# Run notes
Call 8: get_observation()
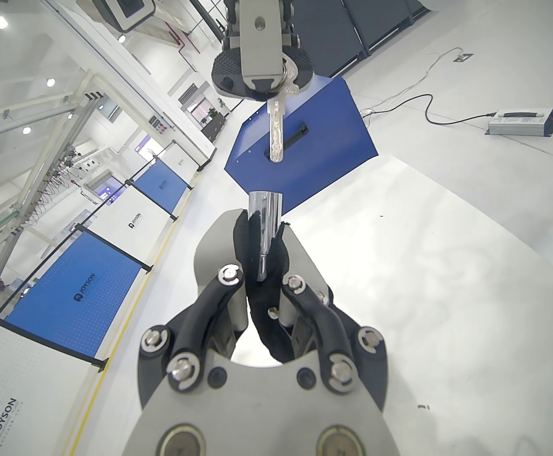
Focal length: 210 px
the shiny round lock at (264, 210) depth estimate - 11 cm
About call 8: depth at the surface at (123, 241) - 313 cm
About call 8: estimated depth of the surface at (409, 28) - 308 cm
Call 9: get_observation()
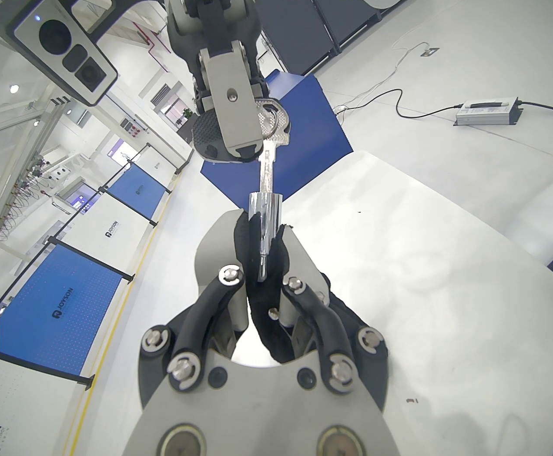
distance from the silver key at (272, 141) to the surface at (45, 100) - 678 cm
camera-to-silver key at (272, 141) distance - 13 cm
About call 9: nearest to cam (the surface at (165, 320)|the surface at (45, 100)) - The surface at (165, 320)
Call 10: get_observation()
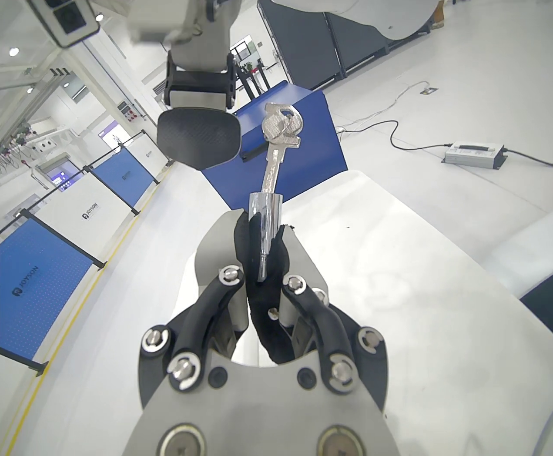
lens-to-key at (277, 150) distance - 13 cm
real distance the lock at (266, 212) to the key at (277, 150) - 4 cm
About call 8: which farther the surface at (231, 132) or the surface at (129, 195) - The surface at (231, 132)
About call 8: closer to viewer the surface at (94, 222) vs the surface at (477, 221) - The surface at (477, 221)
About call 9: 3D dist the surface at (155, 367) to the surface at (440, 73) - 232 cm
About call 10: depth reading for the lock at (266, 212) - 11 cm
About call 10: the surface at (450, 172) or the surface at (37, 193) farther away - The surface at (37, 193)
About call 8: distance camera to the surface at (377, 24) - 315 cm
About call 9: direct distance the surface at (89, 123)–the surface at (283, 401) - 709 cm
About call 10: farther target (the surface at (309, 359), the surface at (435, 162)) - The surface at (435, 162)
